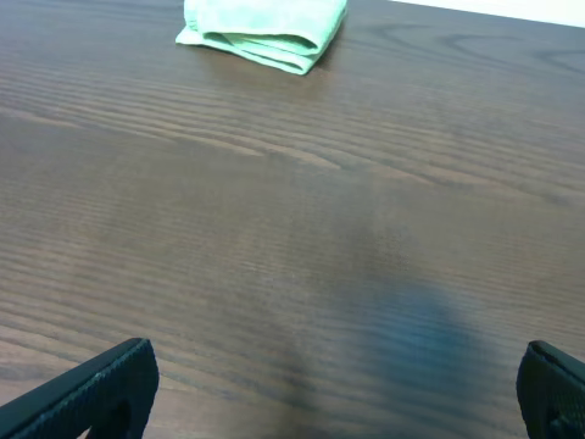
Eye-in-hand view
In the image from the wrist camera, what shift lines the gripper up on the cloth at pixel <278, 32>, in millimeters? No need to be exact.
You'd go 55 mm left and 68 mm up.
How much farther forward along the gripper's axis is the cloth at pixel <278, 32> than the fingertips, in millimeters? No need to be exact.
352 mm forward.
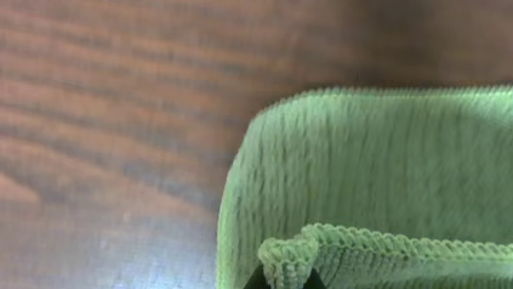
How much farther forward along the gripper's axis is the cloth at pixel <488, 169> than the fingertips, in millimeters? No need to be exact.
66 mm forward.
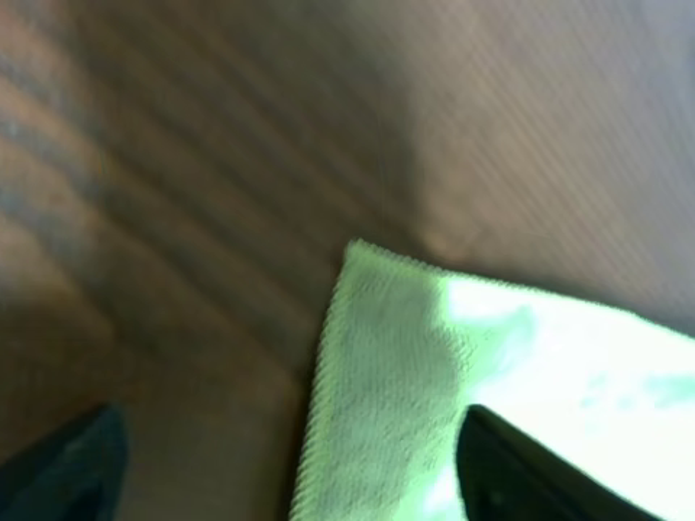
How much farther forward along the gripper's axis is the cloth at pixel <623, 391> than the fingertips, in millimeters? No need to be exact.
84 mm forward.
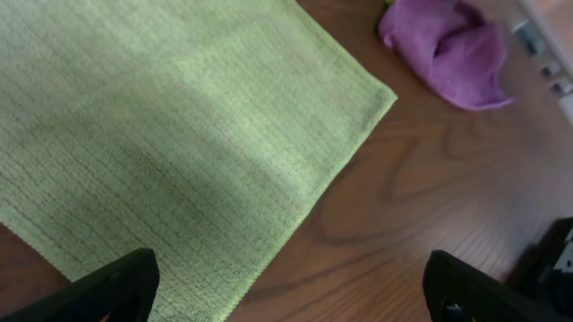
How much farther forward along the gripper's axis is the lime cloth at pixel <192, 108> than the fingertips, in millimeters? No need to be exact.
141 mm forward.
